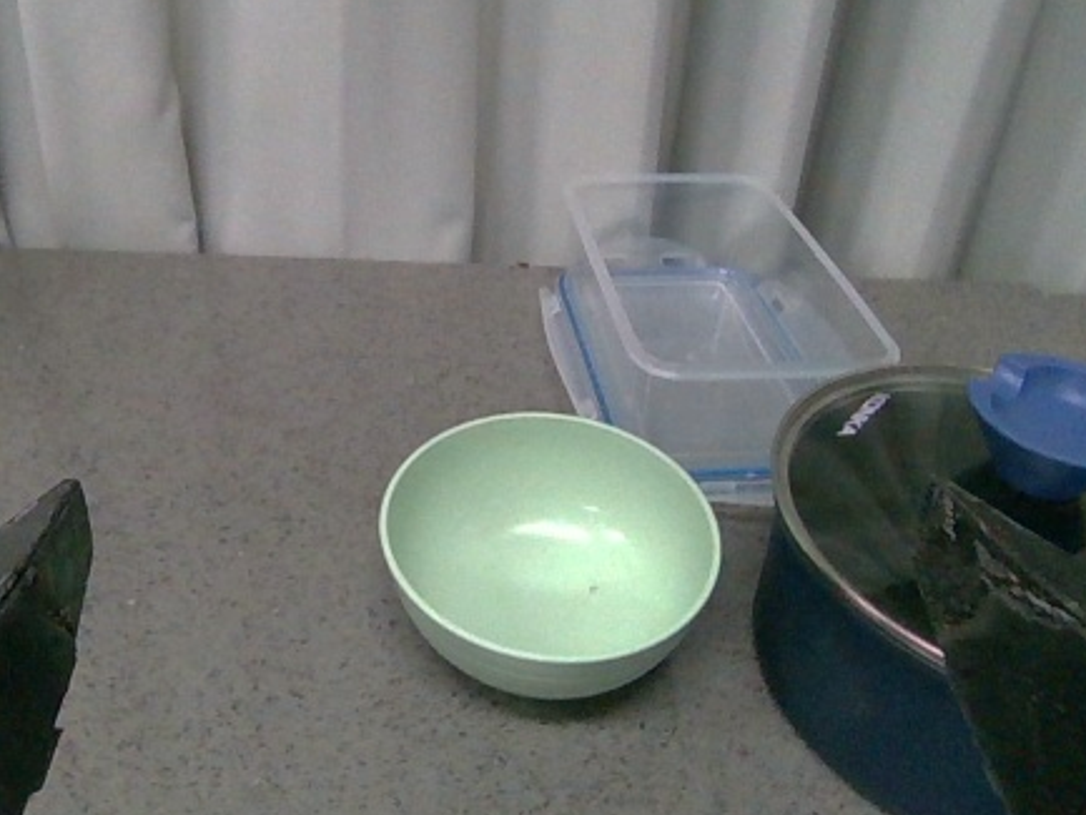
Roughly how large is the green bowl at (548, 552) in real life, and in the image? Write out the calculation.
Actual size ≈ 13.1 cm
Opposite edges: (407, 459), (681, 641)
Size in the image = sqrt((681 - 407)^2 + (641 - 459)^2) = 329 px
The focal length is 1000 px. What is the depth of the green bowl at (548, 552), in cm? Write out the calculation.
Depth = focal length * actual size / size in the image = 1000 * 13.1 / 329 = 39.8 cm
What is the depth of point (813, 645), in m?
0.35
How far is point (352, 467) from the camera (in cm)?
50.5
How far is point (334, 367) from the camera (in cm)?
58.1
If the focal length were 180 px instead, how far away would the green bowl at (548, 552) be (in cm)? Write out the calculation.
Depth = focal length * actual size / size in the image = 180 * 13.1 / 329 = 7.2 cm
